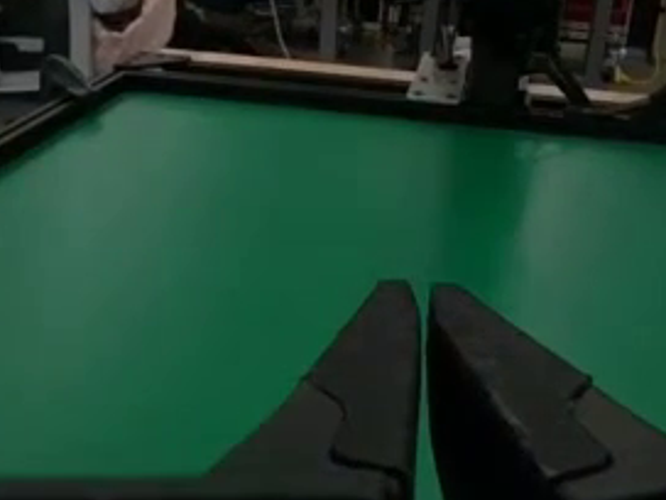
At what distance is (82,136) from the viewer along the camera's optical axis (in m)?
0.69

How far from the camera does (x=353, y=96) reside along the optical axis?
0.78m

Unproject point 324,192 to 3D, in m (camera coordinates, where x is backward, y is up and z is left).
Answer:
(-0.599, 0.044, 0.006)

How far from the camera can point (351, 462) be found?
6.2cm

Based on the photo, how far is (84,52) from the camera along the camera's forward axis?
1987 mm

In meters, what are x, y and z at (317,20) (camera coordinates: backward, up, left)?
(-3.301, 0.971, 0.067)

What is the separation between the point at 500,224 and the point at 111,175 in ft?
0.97

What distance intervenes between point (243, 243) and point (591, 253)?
229mm

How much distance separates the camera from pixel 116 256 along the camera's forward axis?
497 millimetres

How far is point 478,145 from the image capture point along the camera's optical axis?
2.309ft

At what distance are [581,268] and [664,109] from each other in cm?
31.7

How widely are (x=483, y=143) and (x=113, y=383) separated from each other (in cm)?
43.5

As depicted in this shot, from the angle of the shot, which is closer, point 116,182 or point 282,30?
point 116,182

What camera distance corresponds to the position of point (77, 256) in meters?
0.49

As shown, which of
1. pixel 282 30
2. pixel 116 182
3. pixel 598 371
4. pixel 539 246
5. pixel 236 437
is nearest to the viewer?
pixel 236 437

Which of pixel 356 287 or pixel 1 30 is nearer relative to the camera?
pixel 356 287

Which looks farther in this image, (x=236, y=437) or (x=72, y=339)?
(x=72, y=339)

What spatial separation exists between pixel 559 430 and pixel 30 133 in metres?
0.66

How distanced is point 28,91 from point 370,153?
1613mm

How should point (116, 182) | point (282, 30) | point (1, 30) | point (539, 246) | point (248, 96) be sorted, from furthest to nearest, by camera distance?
point (282, 30) → point (1, 30) → point (248, 96) → point (116, 182) → point (539, 246)

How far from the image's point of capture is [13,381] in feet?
1.26

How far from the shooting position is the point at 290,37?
10.962ft

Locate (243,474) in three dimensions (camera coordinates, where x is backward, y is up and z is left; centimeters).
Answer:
(-6.0, -1.6, 0.7)
